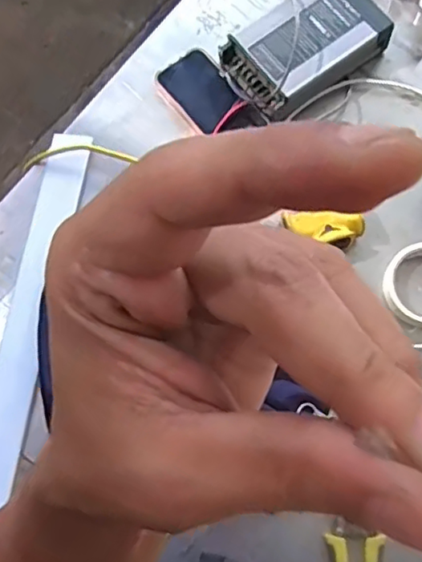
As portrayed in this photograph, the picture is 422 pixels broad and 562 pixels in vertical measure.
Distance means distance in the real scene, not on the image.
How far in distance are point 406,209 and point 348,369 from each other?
62.6 centimetres

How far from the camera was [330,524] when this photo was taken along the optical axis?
1.963 feet

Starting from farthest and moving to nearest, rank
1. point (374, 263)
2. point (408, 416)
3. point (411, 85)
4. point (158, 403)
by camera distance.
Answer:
point (411, 85)
point (374, 263)
point (158, 403)
point (408, 416)

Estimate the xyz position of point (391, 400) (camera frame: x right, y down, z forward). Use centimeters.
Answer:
(3.4, 2.3, 11.2)

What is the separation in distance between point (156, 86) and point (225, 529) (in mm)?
525

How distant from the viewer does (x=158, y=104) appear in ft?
2.451

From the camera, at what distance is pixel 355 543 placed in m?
0.591

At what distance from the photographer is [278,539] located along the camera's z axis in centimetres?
59.8

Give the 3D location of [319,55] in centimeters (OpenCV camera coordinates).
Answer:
(12.8, -26.5, 70.2)

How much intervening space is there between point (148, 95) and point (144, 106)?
0.014 metres

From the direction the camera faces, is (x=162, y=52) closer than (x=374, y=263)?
No

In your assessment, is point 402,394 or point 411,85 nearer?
point 402,394

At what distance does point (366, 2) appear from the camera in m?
0.724

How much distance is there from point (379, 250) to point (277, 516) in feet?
1.020

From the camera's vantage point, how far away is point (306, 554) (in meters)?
0.590

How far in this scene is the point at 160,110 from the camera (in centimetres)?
74.5

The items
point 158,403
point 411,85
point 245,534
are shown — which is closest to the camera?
point 158,403

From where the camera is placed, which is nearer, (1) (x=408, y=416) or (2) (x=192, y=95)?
(1) (x=408, y=416)

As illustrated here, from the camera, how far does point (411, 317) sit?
25.36 inches

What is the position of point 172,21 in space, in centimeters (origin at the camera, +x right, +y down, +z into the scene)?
(-4.9, -33.7, 78.3)

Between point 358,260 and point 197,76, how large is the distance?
29.8cm

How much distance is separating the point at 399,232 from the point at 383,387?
598 millimetres

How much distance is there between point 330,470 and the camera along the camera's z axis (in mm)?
109
